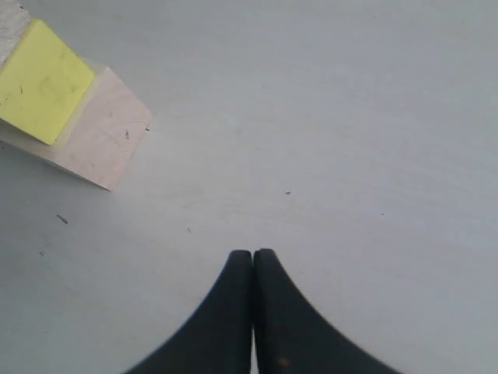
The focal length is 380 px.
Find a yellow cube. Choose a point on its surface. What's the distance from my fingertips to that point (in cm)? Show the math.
Where the fingertips would meet: pixel (252, 279), depth ≈ 12.0 cm
Yellow cube: pixel (43, 82), depth ≈ 24.2 cm
Ahead = object depth − fingertip depth = 24.2 − 12.0 = 12.2 cm
Right of the fingertips ≈ -12.9 cm
Down from the fingertips ≈ -8.9 cm
Straight-line distance = √(ahead² + right² + down²) = √(12.2² + (-12.9)² + (-8.9)²) = 19.9 cm
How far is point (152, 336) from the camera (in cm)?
29.3
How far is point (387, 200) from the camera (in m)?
0.292
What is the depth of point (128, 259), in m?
0.316
